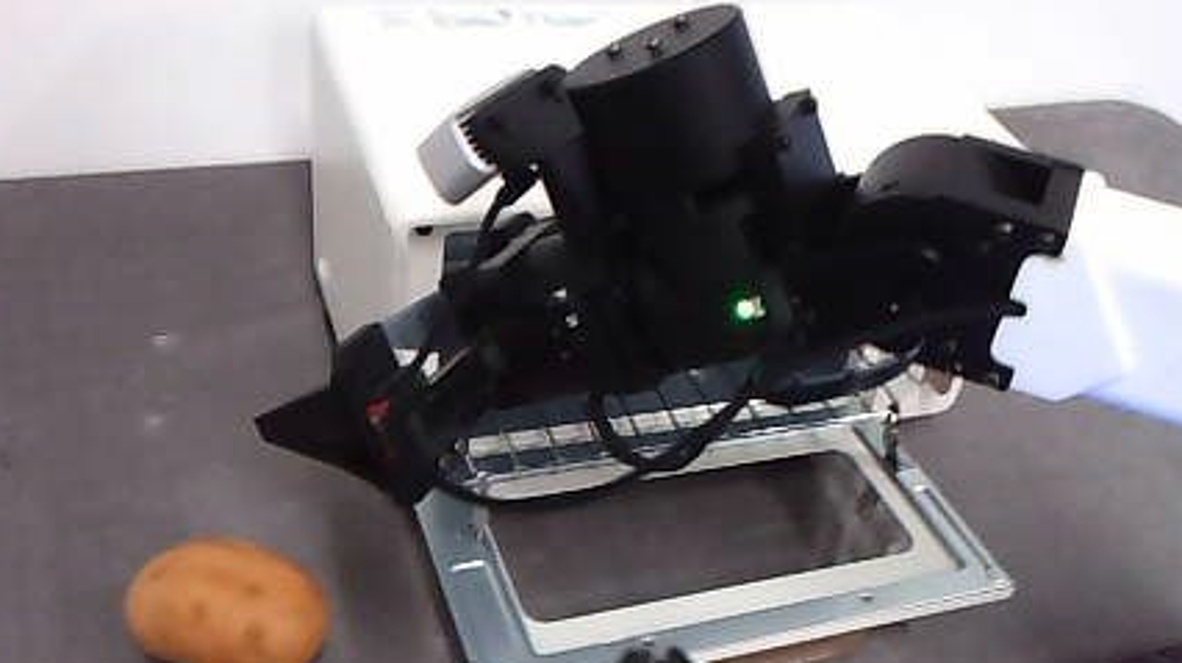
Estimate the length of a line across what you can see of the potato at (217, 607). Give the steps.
Physical span ≈ 9.0 cm
Edge pixels: (136, 572), (320, 651)
Apparent span = √((320 − 136)² + (651 − 572)²) = 200 px
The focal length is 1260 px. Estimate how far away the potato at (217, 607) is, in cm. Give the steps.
Depth = focal length × physical span / apparent span = 1260 × 9.0 / 200 = 56.7 cm
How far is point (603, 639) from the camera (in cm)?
59.4
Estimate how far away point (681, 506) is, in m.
0.733
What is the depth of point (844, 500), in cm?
75.5
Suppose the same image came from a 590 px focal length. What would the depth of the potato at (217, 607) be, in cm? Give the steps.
Depth = focal length × physical span / apparent span = 590 × 9.0 / 200 = 26.6 cm
